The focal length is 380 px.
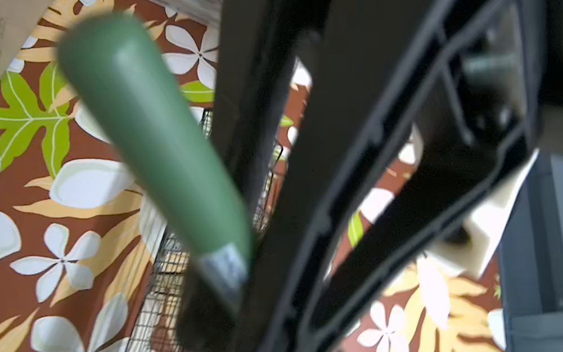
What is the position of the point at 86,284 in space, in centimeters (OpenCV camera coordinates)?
(-25.8, 13.8, 55.1)

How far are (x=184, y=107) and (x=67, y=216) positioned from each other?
1.973 feet

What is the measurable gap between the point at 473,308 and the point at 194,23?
2.511 ft

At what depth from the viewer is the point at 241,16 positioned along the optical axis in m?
0.068

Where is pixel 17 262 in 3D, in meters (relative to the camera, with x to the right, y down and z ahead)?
(-0.337, 0.104, 0.540)

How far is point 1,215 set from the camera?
1.820 ft

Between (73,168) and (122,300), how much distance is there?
19.8cm

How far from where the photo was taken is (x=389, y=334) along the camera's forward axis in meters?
0.646

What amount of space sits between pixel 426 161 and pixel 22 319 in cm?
58.3

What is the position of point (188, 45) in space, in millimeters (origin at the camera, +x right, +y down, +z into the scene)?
(-171, -233, 749)

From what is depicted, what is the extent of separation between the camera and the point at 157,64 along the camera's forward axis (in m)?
0.048

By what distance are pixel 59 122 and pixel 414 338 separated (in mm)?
671

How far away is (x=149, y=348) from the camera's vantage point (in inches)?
21.07

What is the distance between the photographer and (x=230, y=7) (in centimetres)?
7.1

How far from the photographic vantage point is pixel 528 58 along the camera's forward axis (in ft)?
0.202

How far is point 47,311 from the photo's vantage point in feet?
1.734

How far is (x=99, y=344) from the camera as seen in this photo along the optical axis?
20.82 inches

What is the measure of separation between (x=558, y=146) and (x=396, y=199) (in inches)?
1.57
